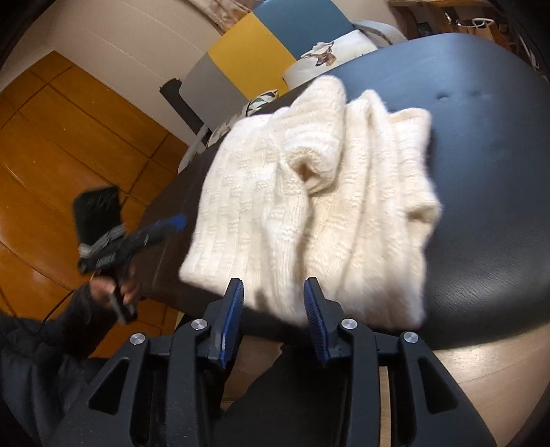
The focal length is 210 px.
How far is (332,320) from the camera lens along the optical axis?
9.0 centimetres

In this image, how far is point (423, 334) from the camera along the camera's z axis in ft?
0.431

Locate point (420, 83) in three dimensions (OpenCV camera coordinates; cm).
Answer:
(27.2, -27.2, 24.7)

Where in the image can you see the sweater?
(309, 192)

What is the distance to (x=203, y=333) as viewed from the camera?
8.2 centimetres

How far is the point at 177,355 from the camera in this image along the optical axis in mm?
66

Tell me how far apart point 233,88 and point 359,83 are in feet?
3.587

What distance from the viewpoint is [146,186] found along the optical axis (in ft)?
4.820

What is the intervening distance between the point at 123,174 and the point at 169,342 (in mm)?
1756

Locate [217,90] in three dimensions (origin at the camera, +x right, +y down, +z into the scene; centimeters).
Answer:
(-37.9, -96.3, 119.1)

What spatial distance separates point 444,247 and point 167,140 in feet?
6.867

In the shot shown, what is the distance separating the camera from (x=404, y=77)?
0.924 ft

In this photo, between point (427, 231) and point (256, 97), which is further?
point (256, 97)

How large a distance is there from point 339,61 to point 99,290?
47.55 inches

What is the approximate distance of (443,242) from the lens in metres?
0.153

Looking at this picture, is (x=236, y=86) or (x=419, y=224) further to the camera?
(x=236, y=86)

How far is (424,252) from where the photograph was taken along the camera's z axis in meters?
0.164
